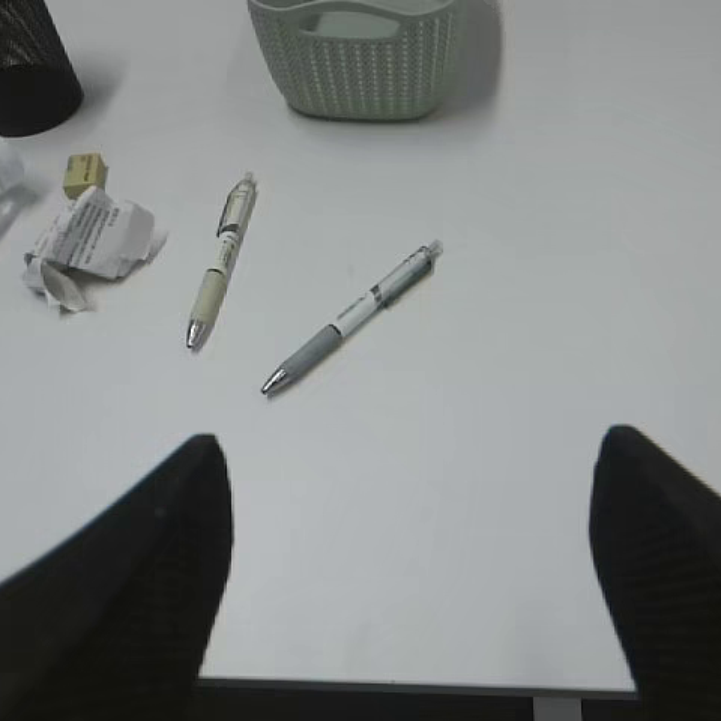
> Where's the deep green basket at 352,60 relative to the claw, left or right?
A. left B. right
A
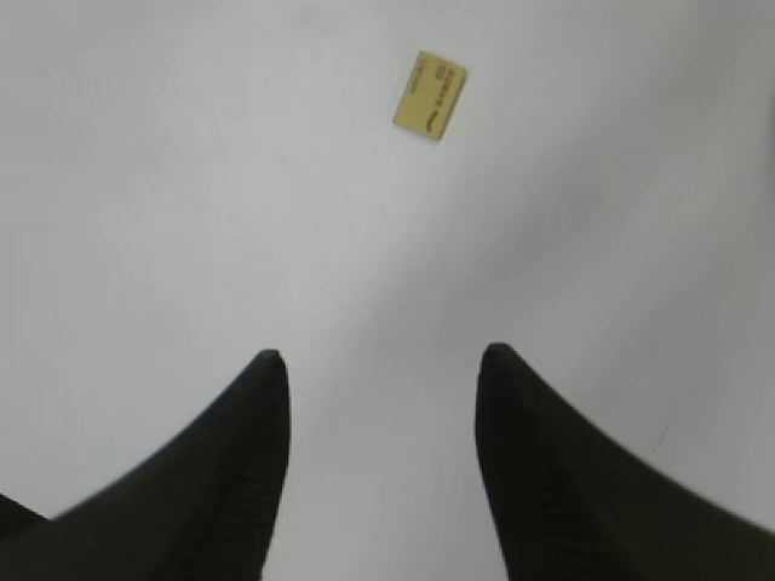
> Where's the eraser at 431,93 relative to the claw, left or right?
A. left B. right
B
